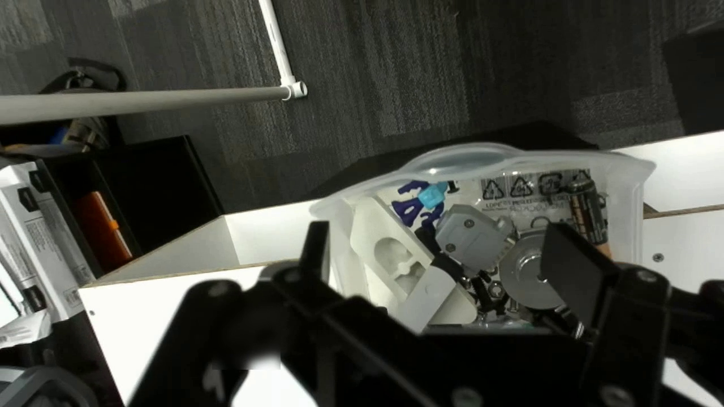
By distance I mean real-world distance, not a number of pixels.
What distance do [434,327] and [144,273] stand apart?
479 millimetres

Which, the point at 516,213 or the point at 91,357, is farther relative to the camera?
the point at 91,357

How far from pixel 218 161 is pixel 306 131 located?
1.031 ft

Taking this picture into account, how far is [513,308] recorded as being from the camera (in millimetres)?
241

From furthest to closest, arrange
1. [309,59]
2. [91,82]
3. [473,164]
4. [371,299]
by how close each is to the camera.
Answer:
[91,82] → [309,59] → [371,299] → [473,164]

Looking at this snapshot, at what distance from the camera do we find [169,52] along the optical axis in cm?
125.5

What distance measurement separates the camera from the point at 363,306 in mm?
95

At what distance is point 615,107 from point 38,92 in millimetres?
1769

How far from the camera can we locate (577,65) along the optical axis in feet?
3.256

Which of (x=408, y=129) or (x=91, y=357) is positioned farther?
(x=91, y=357)

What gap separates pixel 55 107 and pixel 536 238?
2.030 feet

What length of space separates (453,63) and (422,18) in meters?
0.137

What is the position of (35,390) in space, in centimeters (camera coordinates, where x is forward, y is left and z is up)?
(101.6, 80.2, -45.3)

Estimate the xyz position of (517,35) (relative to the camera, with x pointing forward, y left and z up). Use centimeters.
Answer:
(100.5, -37.2, 41.2)

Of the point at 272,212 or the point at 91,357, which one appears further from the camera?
the point at 91,357

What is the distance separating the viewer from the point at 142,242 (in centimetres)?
102.9

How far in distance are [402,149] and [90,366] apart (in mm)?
1462

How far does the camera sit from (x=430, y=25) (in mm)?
1046

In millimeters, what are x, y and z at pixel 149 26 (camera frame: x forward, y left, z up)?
(1247, 645, 540)

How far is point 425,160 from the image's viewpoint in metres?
0.201

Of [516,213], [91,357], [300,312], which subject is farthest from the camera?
[91,357]

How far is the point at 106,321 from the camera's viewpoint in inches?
19.73

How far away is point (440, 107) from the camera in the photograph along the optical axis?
1.095m
